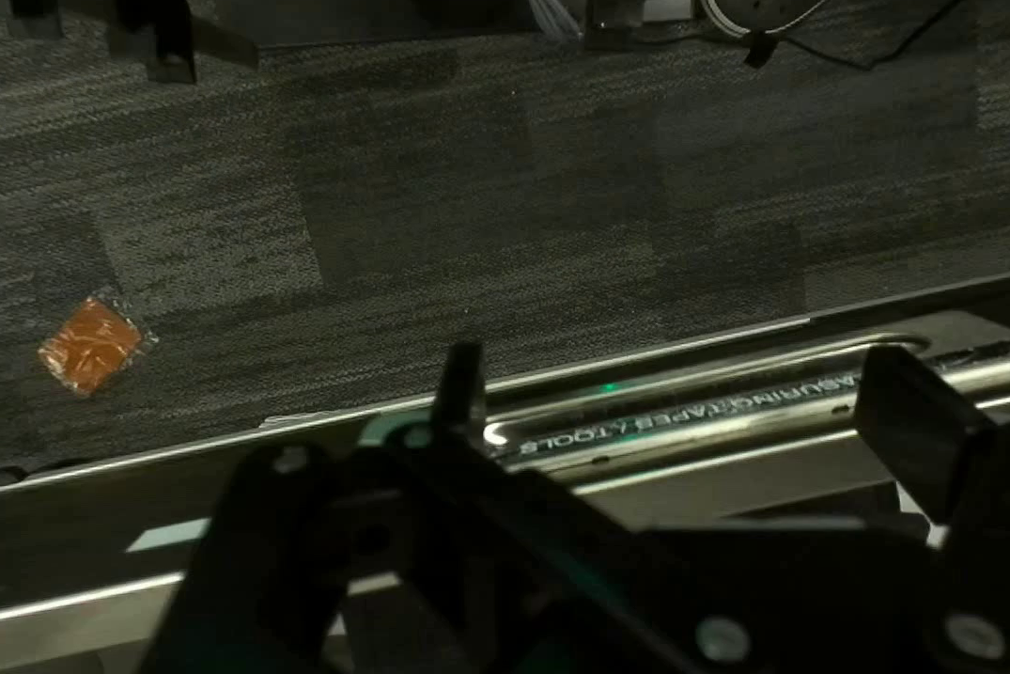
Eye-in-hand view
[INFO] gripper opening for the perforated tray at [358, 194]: Can't see any perforated tray.
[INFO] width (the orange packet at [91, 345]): 3.9in.
